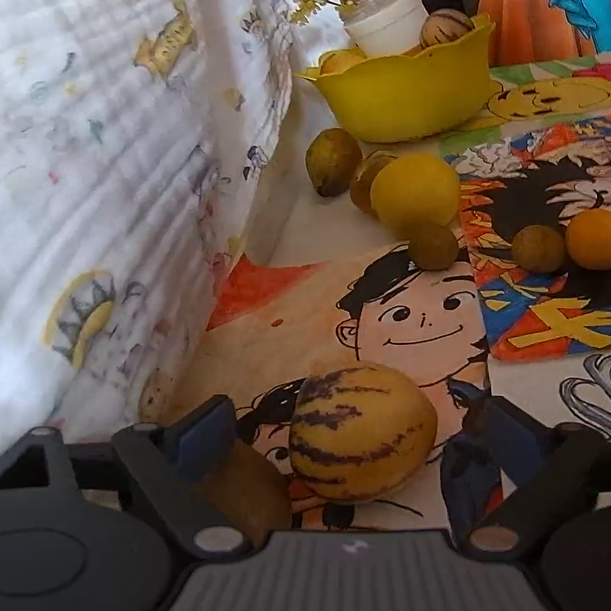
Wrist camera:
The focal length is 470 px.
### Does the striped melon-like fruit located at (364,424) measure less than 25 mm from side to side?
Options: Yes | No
No

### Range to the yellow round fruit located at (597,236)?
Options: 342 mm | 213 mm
213 mm

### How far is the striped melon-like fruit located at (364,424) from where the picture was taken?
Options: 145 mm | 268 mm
145 mm

